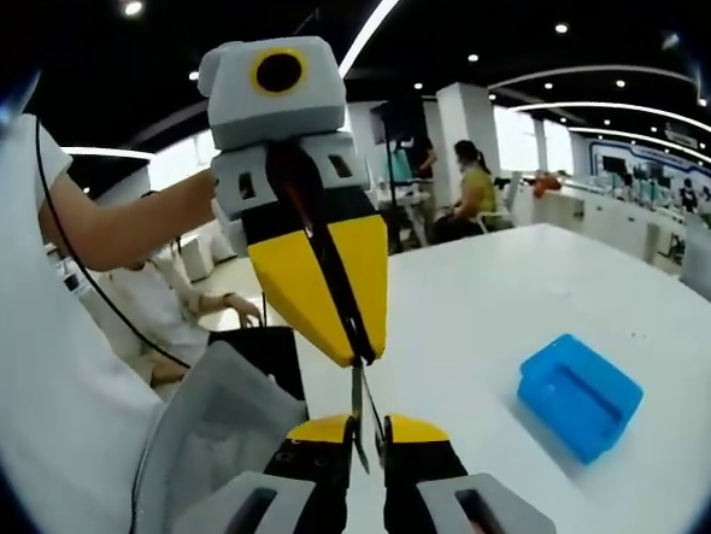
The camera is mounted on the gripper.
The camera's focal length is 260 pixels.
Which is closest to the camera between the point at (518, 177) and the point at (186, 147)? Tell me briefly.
Closer: the point at (518, 177)
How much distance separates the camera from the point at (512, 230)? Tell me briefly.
2.9 ft, roughly.
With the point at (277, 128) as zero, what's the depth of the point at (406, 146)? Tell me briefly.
The point at (406, 146) is farther by 7.5 ft.
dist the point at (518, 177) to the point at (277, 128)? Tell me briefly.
Somewhere around 7.4 ft.
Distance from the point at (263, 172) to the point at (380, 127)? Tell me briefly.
Close to 6.5 ft.
